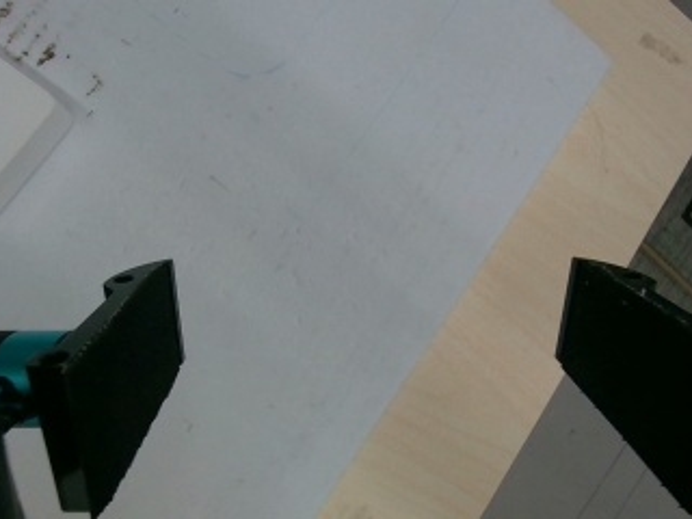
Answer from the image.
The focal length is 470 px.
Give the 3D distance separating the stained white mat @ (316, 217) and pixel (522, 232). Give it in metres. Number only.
0.166

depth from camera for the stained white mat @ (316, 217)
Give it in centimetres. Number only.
31.9

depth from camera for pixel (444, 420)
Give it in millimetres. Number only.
353

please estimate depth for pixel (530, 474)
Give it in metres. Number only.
1.165

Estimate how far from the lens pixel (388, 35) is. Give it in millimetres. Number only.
336

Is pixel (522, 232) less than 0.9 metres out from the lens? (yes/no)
Yes.

